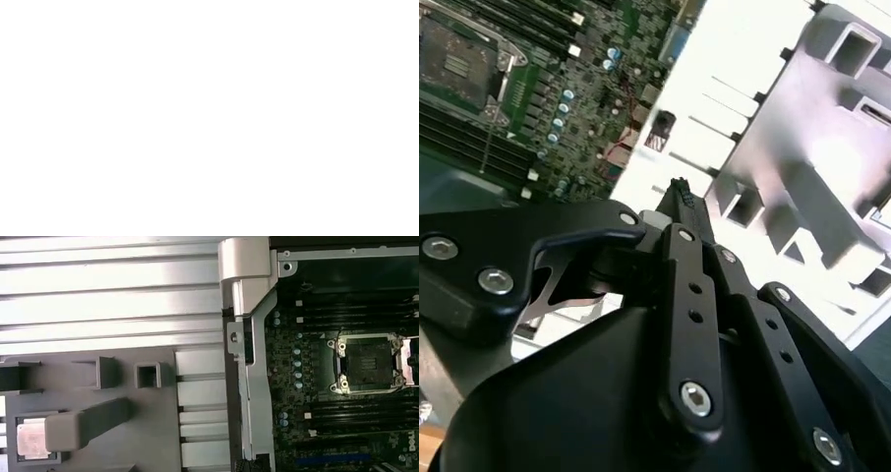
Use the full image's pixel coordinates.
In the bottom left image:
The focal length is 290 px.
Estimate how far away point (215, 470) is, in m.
0.37
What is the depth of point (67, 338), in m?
0.38
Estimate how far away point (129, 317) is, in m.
0.38
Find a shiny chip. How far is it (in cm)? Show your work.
Position in the image: (33, 437)
Edges: (32, 419), (34, 459)
Size in the image = sqrt((34 - 32)**2 + (459 - 419)**2) = 40 px
Actual size ~ 4.9 cm
Depth = focal length * actual size / size in the image = 290 * 4.9 / 40 = 35.5 cm
